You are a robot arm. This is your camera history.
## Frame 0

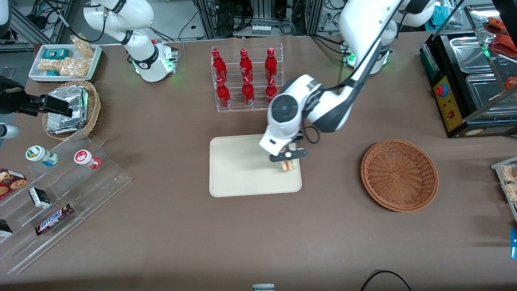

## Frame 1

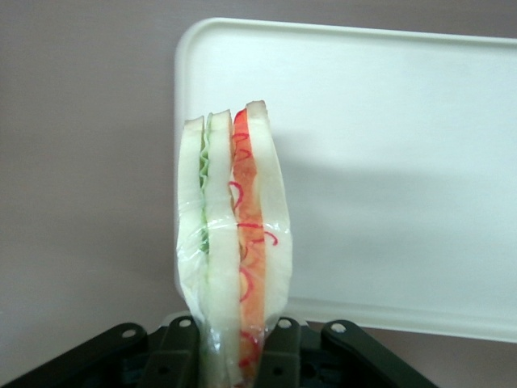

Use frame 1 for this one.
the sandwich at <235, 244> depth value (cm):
10.8
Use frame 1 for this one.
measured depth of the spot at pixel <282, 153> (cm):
27.6
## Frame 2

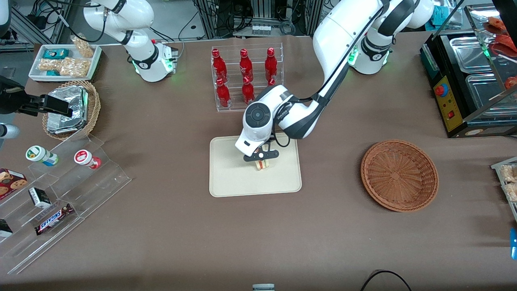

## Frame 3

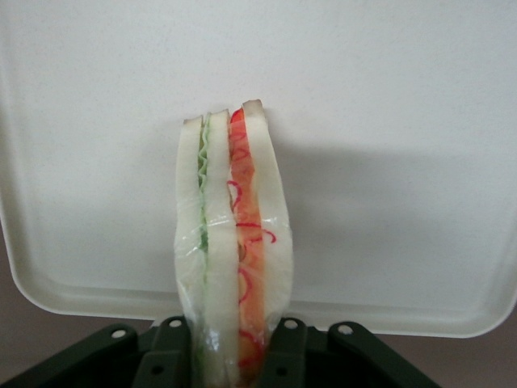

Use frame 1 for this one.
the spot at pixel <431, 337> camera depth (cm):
31.9
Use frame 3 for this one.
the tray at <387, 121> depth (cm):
20.3
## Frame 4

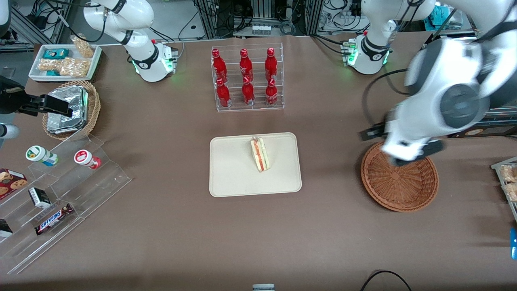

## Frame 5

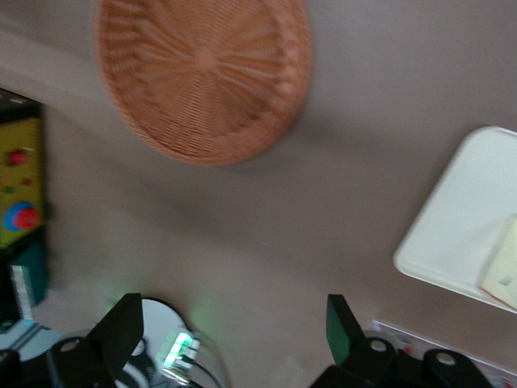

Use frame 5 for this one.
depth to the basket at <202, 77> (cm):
46.1
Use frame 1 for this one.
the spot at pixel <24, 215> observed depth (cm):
31.4
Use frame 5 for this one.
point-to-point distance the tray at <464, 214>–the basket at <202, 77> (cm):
44.9
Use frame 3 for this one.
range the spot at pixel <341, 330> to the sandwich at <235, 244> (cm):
5.6
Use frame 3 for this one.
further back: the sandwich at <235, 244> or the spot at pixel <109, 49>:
spot at pixel <109, 49>
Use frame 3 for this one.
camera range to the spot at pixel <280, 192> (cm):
15.0
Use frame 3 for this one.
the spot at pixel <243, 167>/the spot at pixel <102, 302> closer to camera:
spot at pixel <243, 167>
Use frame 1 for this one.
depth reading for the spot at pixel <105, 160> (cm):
29.2
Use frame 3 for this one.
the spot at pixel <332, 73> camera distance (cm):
19.3
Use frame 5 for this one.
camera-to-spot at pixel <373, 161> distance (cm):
47.6
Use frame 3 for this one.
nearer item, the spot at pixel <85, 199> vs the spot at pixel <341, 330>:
spot at pixel <341, 330>
